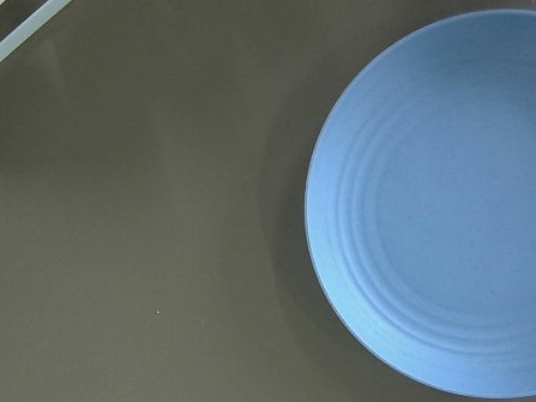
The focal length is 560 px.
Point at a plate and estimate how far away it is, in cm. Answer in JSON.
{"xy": [476, 185], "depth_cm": 34.8}
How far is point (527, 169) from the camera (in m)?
0.35
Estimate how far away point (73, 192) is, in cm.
36.9
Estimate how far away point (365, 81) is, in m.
0.33
